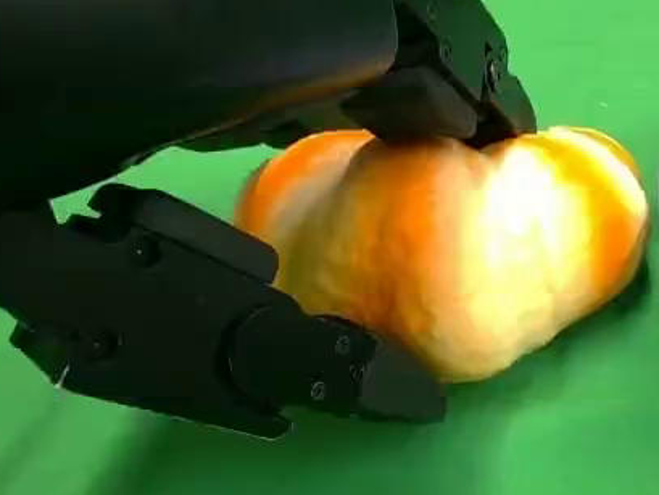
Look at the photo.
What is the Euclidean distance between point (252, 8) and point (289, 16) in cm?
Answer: 0.5 cm
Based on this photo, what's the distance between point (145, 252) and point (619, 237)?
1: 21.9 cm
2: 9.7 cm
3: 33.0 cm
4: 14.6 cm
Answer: 2: 9.7 cm
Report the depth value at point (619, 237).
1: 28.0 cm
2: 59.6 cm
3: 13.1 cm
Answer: 3: 13.1 cm
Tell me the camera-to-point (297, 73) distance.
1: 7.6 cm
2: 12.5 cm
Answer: 1: 7.6 cm
